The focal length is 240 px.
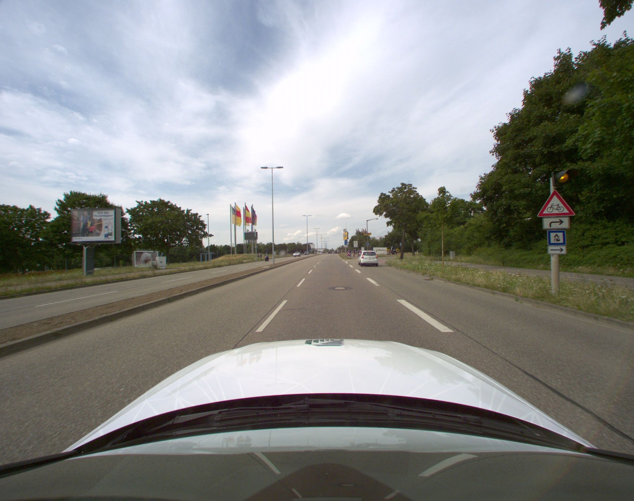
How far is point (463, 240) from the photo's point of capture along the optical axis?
29.5 meters

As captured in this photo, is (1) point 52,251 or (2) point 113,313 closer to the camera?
(2) point 113,313

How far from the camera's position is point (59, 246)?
120 ft

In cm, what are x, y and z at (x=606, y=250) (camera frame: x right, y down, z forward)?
(1317, 7, 1097)

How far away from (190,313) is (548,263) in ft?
58.9

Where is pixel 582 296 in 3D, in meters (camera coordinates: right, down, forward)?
(6.37, 1.15, 5.80)

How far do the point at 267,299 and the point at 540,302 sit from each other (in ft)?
25.0

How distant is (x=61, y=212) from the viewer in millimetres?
39257

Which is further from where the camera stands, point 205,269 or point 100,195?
point 100,195

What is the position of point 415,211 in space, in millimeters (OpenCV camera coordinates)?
(10602, -4200, 26806)

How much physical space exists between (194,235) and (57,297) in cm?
4428

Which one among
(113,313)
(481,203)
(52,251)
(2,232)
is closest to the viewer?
(113,313)

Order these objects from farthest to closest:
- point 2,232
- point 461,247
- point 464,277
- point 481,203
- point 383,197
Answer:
point 2,232 → point 461,247 → point 383,197 → point 481,203 → point 464,277

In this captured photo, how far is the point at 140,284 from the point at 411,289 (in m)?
15.5

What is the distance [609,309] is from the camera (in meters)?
4.95

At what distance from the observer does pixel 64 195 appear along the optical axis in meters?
39.8

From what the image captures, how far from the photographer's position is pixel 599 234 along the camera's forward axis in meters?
11.7

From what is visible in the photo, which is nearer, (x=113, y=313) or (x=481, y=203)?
(x=113, y=313)

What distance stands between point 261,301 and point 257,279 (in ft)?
20.9

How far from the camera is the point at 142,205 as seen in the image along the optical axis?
4290 cm

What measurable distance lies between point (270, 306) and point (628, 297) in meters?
8.54

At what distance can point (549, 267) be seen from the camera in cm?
1321

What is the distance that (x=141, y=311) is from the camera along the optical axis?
621cm
